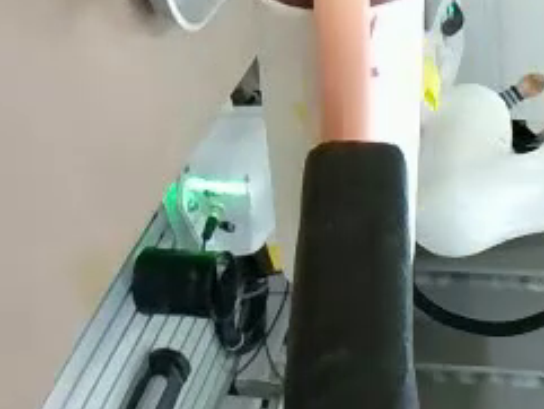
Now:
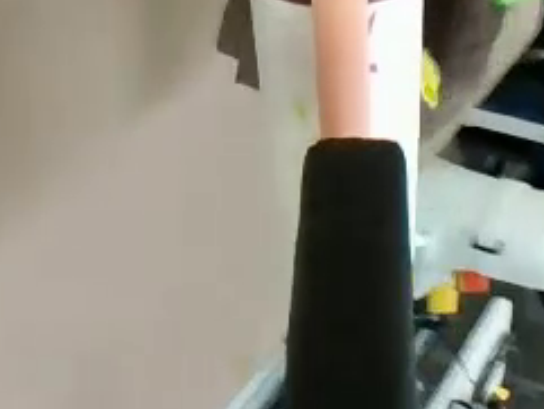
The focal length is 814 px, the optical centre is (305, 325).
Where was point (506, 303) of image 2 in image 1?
hidden
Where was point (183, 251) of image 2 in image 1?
[14, 162]
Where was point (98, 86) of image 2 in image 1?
out of view
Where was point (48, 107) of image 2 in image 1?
out of view
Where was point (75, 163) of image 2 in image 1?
out of view
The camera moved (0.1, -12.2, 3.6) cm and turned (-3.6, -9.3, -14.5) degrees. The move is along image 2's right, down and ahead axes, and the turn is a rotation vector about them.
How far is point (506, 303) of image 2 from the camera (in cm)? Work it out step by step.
Same point in image 1: hidden, so can't triangulate
Estimated depth ≈ 132.3 cm
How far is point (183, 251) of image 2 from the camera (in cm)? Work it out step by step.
Same point in image 1: (14, 162)
Lens distortion: too large to triangulate
Estimated depth ≈ 45.5 cm
